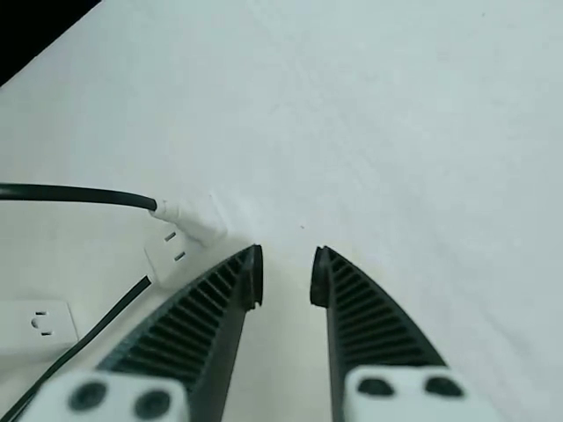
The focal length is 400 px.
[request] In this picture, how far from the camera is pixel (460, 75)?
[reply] Close to 184 mm.
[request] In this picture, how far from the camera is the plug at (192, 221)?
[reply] Close to 172 mm.
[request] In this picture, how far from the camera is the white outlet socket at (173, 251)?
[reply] Close to 198 mm.
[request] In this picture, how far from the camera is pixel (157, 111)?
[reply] Close to 248 mm.
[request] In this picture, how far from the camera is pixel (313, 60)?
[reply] Close to 215 mm.
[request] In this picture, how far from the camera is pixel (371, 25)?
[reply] Close to 207 mm.
